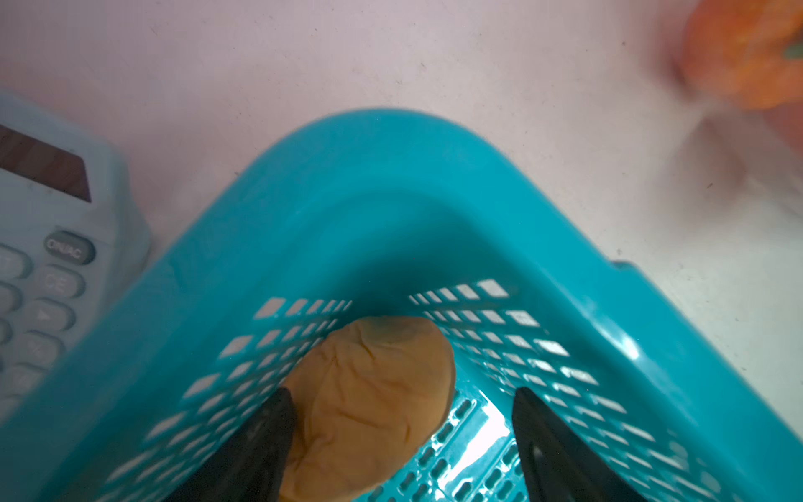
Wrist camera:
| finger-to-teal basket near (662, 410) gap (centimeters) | 6.8 |
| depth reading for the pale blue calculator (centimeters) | 11.6 |
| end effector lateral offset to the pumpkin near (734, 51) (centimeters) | 16.8 to the right |
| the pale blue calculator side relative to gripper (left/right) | left |
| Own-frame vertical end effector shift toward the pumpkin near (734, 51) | up |
